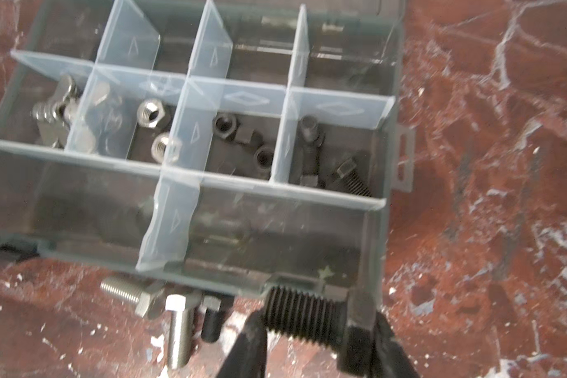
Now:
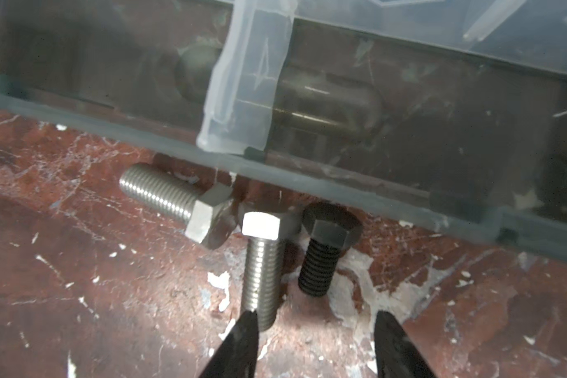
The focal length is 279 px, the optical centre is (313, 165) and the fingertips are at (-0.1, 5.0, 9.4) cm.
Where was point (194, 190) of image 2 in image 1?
[142, 286]
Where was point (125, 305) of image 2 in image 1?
[98, 366]
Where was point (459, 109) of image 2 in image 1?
[287, 226]
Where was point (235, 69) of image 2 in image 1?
[155, 230]
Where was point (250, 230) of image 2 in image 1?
[170, 306]
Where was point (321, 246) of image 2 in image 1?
[214, 311]
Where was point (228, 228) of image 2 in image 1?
[162, 306]
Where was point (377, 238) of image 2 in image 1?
[248, 303]
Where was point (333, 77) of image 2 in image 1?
[222, 214]
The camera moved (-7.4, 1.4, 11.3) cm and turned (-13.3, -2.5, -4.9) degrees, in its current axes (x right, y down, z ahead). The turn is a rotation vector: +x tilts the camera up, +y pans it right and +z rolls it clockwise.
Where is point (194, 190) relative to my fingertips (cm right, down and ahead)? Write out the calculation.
In image 1: (142, 286)
Lens distortion: small
Corrected for the turn = (142, 286) rotated by (13.3, 2.5, 4.9) degrees = (162, 200)
Shift in x = 162 − 194 = -32 px
Pixels from centre = 162 − 313 = -151 px
Depth = (focal length × move right − pixels from centre × move ahead) / shift = (279 × (-7.4) − (-151) × 11.3) / (-32) = (-2064.6 − (-1706.3)) / (-32) = -358.3 / (-32) = 11.2 cm
Right of the camera = (x − centre x) × depth / focal length = (194 − 313) × 11.2 / 279 = -4.8 cm
Down from the camera = (y − centre y) × depth / focal length = (190 − 165) × 11.2 / 279 = 1.0 cm
From the fingertips = (right, down, depth) − fingertips = (-4.8, 1.0, 11.2) − (-0.1, 5.0, 9.4) = (-4.7, -4.0, 1.8) cm
Between the fingers? no
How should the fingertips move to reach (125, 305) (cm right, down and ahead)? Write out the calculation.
In image 1: (98, 366)
Lens distortion: small, but non-square pixels can throw off triangulation
Depth ≈ 13.4 cm
Right of the camera ≈ -9.0 cm
Down from the camera ≈ 6.3 cm
From the fingertips = (right, down, depth) − fingertips = (-9.0, 6.3, 13.4) − (-0.1, 5.0, 9.4) = (-8.9, 1.3, 4.0) cm
Between the fingers? no
